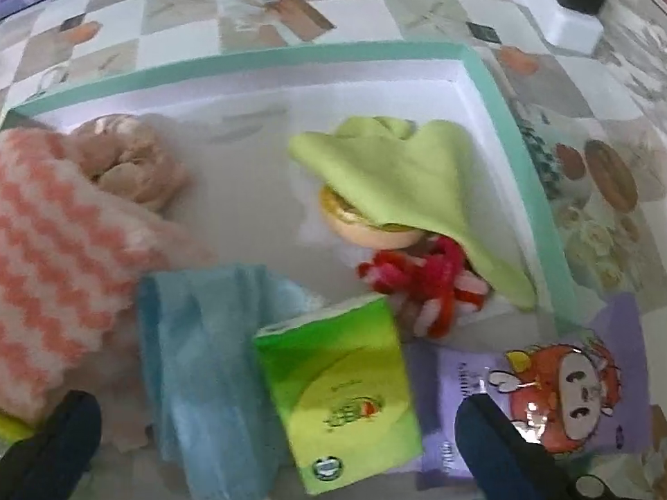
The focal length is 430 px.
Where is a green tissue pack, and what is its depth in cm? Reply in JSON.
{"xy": [339, 393], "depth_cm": 13.6}
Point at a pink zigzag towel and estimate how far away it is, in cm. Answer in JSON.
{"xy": [45, 280], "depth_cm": 15.0}
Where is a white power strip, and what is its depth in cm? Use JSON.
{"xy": [569, 28], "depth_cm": 22.9}
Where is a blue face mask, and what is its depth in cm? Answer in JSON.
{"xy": [204, 376], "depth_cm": 13.8}
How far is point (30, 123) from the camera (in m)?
0.24
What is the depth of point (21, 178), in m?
0.14
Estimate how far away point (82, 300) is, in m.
0.15
